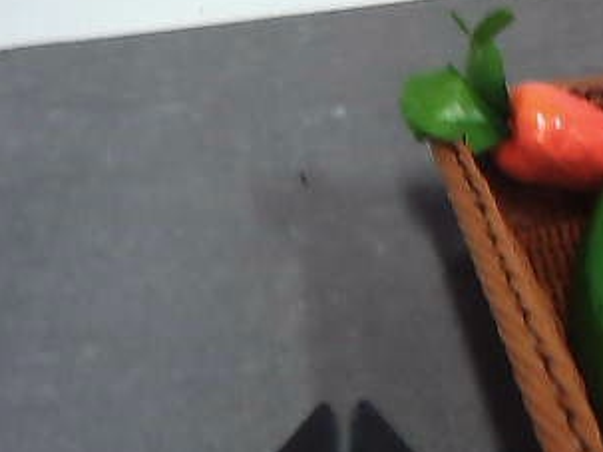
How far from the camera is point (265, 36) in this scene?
27.78 inches

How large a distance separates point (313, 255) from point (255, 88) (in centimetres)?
21.9

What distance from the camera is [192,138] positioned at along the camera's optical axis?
1.840 feet

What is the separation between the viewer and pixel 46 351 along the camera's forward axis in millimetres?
392

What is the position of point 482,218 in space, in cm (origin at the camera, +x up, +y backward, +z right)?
(0.3, -31.8, 6.4)

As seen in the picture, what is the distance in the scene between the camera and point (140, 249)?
453mm

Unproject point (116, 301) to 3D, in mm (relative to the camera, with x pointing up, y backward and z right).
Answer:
(-34, -417, -84)

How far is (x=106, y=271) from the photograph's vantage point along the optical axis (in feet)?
1.44

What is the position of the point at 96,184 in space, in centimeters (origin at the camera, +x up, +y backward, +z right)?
(2.4, -52.1, -11.6)

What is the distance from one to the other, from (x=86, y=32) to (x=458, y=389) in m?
0.52

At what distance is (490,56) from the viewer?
1.234 ft

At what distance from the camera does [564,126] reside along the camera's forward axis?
0.37 metres

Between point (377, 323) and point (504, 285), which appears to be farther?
point (377, 323)

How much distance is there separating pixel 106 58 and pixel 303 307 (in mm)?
380

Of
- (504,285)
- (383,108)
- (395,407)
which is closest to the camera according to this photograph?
(504,285)

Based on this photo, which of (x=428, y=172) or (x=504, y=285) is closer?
(x=504, y=285)

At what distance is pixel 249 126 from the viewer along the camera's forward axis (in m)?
0.57

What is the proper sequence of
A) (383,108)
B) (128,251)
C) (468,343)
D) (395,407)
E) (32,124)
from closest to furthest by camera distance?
(395,407) < (468,343) < (128,251) < (383,108) < (32,124)

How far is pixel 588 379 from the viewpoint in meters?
0.29

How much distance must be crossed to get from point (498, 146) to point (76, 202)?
0.798ft

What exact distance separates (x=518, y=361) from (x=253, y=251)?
206 mm

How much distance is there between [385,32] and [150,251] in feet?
1.04

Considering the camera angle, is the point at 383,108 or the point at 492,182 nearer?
the point at 492,182
